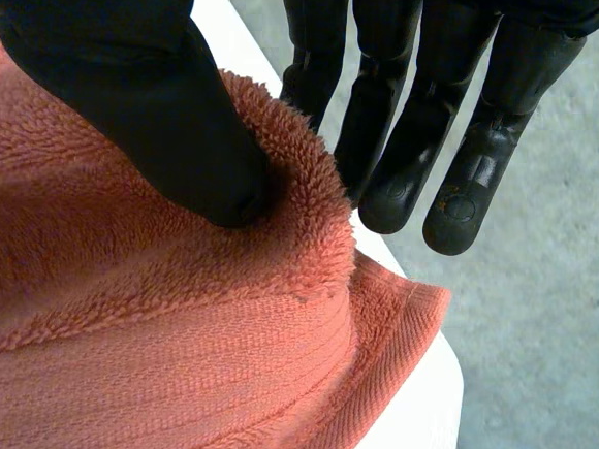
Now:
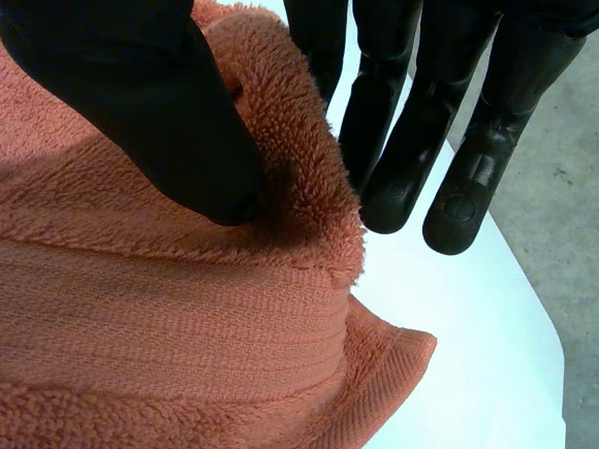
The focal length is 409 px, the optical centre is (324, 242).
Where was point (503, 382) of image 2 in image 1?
[384, 428]
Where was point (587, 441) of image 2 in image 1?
out of view
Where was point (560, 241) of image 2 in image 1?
[453, 272]
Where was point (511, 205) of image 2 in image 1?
[407, 239]
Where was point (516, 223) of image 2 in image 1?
[413, 256]
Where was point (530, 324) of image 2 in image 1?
[425, 357]
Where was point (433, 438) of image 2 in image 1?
out of view
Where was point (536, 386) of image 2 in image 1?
[425, 423]
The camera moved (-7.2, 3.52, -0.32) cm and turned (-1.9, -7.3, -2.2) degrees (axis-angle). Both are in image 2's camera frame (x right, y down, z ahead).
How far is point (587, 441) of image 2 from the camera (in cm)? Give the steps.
Match in image 1: out of view, so can't triangulate
Estimated depth ≈ 64.2 cm
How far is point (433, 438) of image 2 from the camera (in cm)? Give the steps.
Match in image 1: out of view, so can't triangulate
Estimated depth ≈ 27.1 cm
